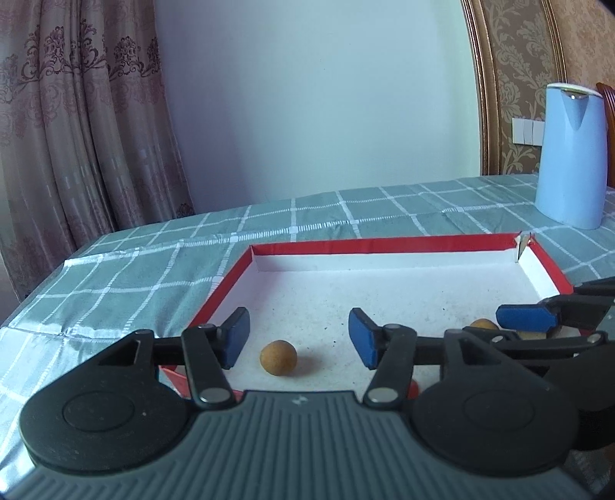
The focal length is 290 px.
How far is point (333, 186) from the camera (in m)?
1.102
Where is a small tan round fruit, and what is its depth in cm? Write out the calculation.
Pixel: (278, 357)
Edge pixels: (266, 345), (293, 372)
Size in pixels = √((293 − 266)² + (372 − 345)²) = 38 px
Real size ≈ 2.7 cm
Distance = focal length × real size / size in pixels = 290 × 2.7 / 38 = 20.6 cm
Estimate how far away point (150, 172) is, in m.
1.047
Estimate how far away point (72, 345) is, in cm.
23.6
